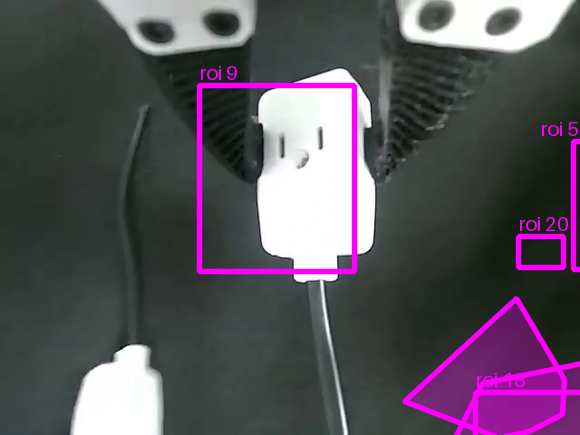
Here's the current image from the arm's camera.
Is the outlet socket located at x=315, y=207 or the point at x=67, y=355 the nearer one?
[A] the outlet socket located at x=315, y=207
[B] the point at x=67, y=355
A
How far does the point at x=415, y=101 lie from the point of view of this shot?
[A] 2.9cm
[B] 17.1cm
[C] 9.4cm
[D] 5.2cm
C
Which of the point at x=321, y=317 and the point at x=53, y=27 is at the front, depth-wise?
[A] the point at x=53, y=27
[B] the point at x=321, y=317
B
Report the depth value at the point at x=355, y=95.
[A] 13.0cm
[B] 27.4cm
A
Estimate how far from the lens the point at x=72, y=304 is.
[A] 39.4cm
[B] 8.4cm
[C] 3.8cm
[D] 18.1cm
D
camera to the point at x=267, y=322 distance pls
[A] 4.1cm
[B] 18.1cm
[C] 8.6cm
B
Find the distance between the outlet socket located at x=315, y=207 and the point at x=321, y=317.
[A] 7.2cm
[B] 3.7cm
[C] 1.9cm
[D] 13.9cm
B
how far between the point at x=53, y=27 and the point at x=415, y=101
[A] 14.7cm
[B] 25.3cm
B
